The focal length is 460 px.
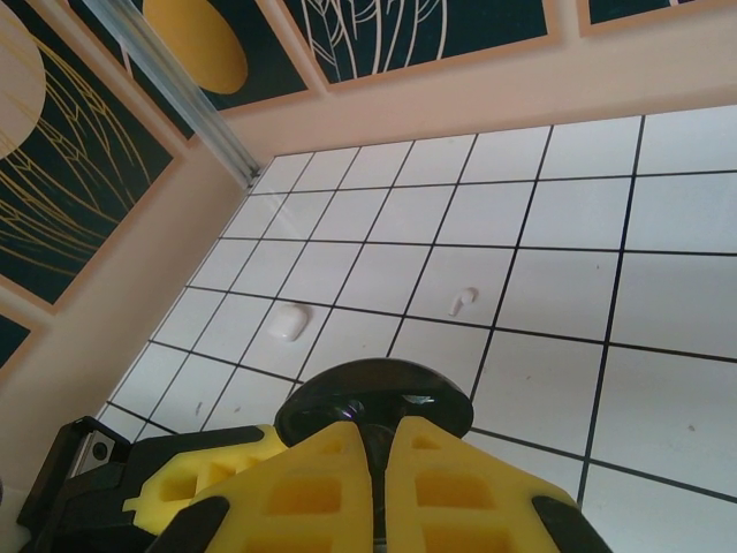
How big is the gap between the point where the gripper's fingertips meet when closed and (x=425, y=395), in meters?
0.022

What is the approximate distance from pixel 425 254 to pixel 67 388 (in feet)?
1.824

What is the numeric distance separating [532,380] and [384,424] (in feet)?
1.036

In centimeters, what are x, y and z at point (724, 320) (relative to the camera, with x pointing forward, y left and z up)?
(35.3, -27.9, -3.1)

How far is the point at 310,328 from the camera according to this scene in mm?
549

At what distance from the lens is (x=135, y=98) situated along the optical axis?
2.379 feet

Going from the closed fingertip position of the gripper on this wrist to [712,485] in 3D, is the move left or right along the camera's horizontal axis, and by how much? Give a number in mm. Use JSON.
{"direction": "right", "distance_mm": 225}

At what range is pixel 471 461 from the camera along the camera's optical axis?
0.238ft

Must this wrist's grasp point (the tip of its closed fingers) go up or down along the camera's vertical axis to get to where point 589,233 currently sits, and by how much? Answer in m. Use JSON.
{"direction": "up", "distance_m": 0.083}

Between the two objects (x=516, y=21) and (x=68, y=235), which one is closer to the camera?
(x=516, y=21)

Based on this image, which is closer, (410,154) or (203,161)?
(410,154)

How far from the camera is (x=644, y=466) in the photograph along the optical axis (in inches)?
12.63

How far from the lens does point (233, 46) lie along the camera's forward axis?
2.221ft

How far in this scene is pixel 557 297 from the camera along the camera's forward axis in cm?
42.8

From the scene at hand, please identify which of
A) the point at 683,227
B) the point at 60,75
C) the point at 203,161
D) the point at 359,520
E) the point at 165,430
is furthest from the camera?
the point at 203,161

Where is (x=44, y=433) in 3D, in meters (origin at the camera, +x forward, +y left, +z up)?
(0.636, 0.458, -0.215)

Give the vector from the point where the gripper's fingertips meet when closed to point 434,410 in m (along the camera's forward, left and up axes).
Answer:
(0.018, -0.014, 0.003)

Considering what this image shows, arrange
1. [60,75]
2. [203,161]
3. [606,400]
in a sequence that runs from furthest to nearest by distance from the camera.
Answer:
1. [203,161]
2. [60,75]
3. [606,400]

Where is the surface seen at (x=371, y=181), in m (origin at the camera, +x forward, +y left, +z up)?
(0.671, -0.005, 0.147)

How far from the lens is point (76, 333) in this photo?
66.9 cm

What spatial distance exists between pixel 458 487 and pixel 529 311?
38.9 centimetres

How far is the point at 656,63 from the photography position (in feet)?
1.561

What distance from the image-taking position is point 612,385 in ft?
1.188

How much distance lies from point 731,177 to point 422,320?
32.1 cm

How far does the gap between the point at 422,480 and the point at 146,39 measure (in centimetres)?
83.7

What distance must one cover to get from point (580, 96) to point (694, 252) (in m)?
0.242

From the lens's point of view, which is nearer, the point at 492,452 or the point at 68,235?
the point at 492,452
